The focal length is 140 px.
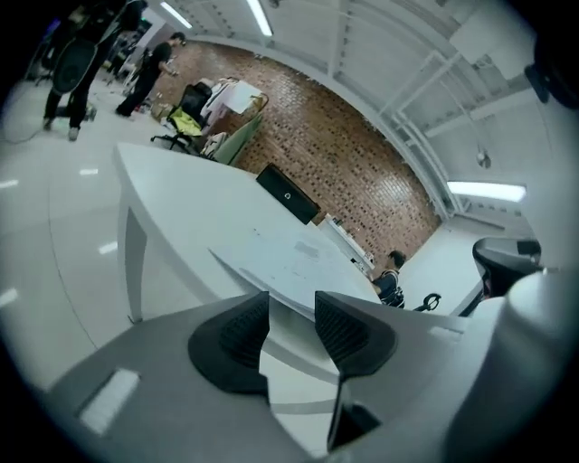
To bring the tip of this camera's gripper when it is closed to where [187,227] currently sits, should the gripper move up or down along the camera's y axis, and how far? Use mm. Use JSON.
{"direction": "up", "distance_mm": 55}

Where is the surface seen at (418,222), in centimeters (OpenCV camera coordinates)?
(230.9, -12.8, 195.1)

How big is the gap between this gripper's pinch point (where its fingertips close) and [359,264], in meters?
1.936

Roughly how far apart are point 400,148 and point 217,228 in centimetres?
270.1

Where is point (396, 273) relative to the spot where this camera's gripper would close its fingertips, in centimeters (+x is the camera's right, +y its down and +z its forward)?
(105.8, 39.9, 103.6)

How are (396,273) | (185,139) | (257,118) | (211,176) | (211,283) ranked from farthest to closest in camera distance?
(185,139), (257,118), (396,273), (211,176), (211,283)

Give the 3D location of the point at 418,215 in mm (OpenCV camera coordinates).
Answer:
(2284, -241, 1925)

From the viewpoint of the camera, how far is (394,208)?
1971mm

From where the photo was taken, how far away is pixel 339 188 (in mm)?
2039

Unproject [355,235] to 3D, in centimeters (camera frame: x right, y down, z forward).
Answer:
(109.7, 11.1, 219.1)

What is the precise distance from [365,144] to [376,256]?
1932mm

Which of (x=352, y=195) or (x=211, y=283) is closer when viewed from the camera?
(x=211, y=283)

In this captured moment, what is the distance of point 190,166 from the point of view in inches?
8.58

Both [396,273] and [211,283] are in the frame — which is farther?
[396,273]

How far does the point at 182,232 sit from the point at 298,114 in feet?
8.268

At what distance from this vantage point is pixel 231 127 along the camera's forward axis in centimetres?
196.7

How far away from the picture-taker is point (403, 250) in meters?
2.124

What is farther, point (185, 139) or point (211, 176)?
point (185, 139)

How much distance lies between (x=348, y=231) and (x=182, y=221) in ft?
7.667

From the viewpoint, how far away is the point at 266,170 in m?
0.432

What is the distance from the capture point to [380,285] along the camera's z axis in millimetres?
1084

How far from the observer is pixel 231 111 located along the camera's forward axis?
6.125 ft

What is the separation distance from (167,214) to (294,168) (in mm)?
2169

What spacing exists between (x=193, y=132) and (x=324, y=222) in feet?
7.569

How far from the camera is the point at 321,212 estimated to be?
2.181 metres

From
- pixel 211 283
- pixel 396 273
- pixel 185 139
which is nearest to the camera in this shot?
pixel 211 283

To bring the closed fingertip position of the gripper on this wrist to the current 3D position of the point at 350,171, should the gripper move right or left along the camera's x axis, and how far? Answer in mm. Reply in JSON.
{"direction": "right", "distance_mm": 915}
